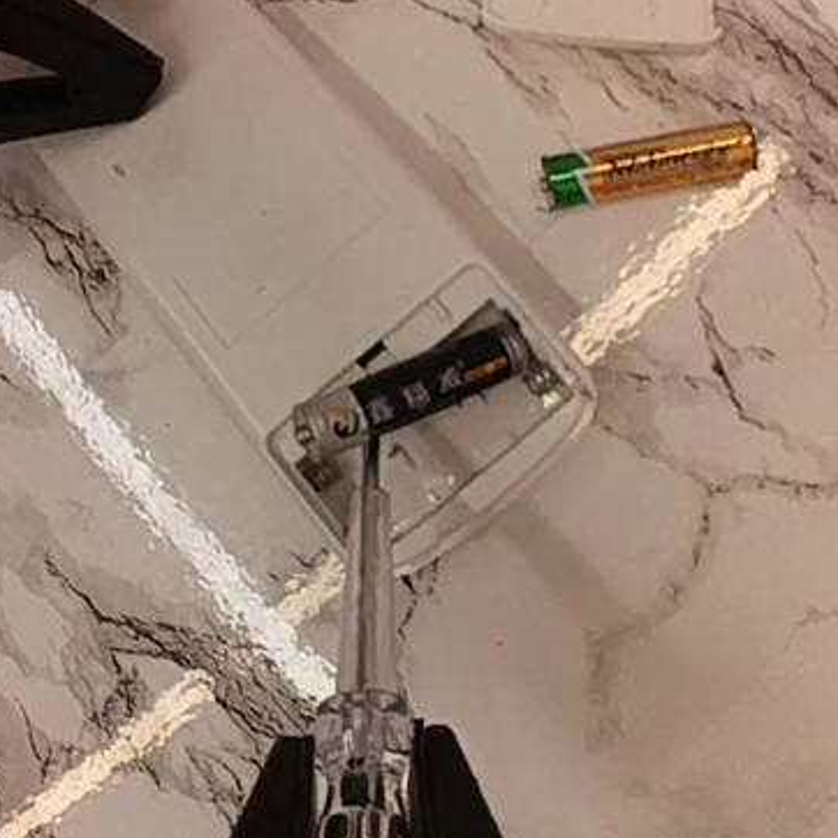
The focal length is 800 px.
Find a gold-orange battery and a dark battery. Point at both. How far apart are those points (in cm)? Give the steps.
Gold-orange battery: at (695, 158), depth ≈ 13.6 cm
Dark battery: at (459, 369), depth ≈ 12.9 cm
Difference across the image ≈ 6.1 cm
Depth difference = 13.6 - 12.9 = 0.7 cm
Straight-line distance = √(difference across the image² + depth difference²) = √(6.1² + 0.7²) = 6.1 cm
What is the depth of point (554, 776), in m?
0.14
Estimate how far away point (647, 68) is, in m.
0.15
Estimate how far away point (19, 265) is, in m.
0.17
